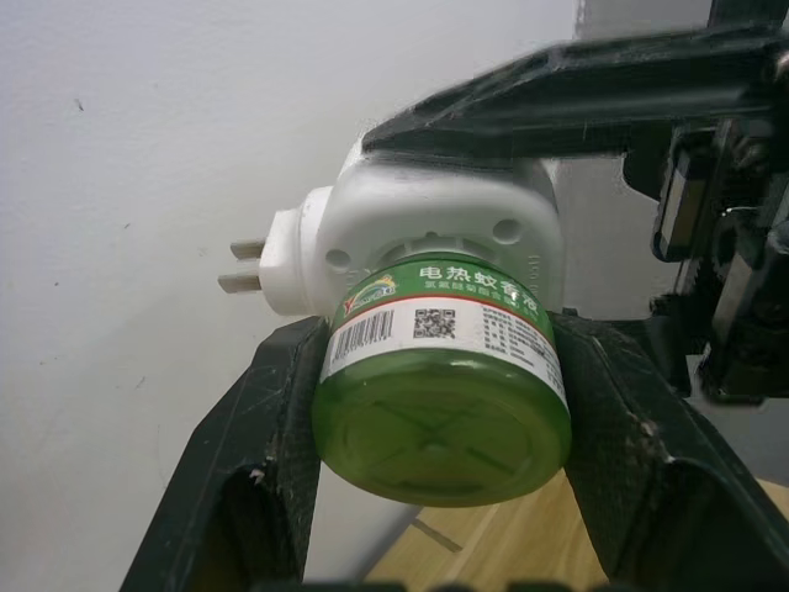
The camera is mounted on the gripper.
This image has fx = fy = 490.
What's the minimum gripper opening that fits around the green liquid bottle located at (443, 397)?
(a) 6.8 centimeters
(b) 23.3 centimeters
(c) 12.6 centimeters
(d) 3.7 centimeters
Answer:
d
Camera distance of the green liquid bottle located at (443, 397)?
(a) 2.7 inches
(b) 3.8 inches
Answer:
a
